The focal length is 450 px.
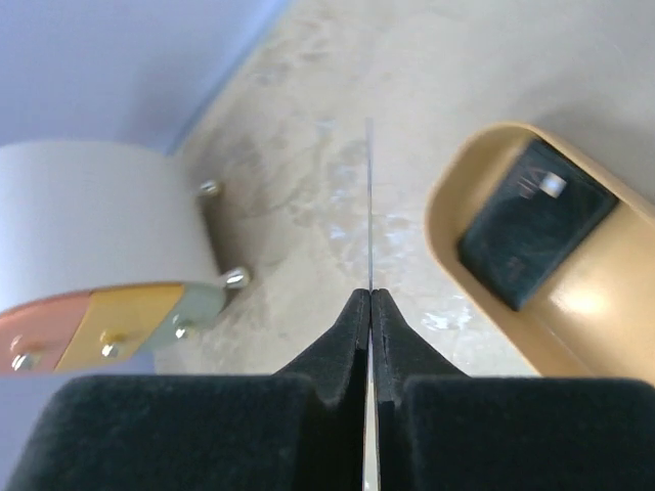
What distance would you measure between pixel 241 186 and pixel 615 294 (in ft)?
1.38

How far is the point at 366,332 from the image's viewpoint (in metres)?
0.10

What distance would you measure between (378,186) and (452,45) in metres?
0.12

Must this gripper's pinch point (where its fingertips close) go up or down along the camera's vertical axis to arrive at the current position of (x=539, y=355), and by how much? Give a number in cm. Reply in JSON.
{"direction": "down", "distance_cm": 4.6}

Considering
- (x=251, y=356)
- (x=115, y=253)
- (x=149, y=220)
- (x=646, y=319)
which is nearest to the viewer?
(x=646, y=319)

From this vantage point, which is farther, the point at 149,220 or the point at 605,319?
the point at 149,220

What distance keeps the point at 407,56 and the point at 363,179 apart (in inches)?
4.12

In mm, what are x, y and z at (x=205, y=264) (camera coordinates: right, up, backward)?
(-128, -20, -488)

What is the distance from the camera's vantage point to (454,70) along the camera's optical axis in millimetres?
313

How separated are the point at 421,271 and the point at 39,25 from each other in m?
0.44

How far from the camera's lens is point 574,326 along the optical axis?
0.820ft

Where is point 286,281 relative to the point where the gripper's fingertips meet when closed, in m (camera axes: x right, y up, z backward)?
(-0.058, -0.021, -0.334)

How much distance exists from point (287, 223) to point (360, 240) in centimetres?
11.1

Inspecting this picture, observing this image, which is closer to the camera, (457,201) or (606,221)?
(606,221)

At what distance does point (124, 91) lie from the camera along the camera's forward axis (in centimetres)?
57.9

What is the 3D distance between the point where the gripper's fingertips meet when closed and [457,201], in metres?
0.16

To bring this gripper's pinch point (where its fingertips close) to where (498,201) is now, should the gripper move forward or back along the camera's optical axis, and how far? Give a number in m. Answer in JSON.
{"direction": "forward", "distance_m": 0.114}

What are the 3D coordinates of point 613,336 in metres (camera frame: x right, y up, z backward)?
(0.162, -0.051, -0.234)

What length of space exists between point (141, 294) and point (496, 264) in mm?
317

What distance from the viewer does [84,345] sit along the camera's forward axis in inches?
18.85

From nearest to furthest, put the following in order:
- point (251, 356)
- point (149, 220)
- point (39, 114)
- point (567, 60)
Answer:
point (567, 60), point (149, 220), point (251, 356), point (39, 114)

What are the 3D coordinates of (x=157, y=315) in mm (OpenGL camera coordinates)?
(-174, -73, -477)

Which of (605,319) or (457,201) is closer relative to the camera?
(605,319)

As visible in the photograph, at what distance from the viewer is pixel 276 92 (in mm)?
481

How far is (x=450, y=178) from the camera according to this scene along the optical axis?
0.894ft

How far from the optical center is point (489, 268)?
10.59 inches

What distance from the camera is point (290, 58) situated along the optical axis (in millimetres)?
460
